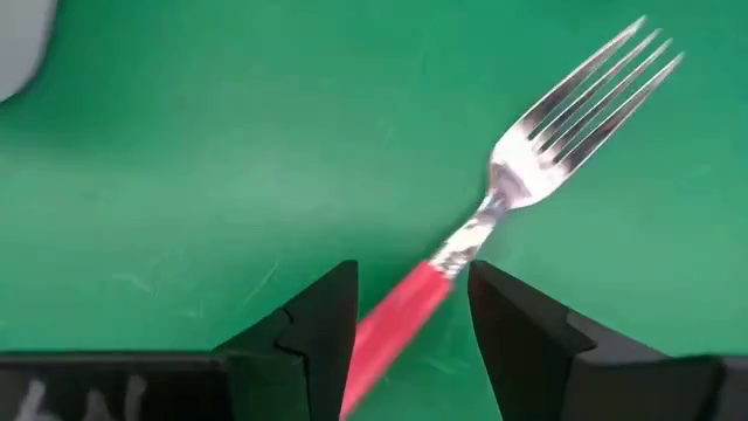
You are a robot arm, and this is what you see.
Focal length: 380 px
Input: To narrow the gap between the single pink-handled fork at [532, 164] and the handle at [402, 310] by nudging only the handle at [402, 310], which side of the handle at [402, 310] do you touch, left or right, in the camera's view?
Output: left
Input: If I put my fingers on the right side of the single pink-handled fork at [532, 164], from the camera's view, are they between the single pink-handled fork at [532, 164] and the handle at [402, 310]?
Output: no
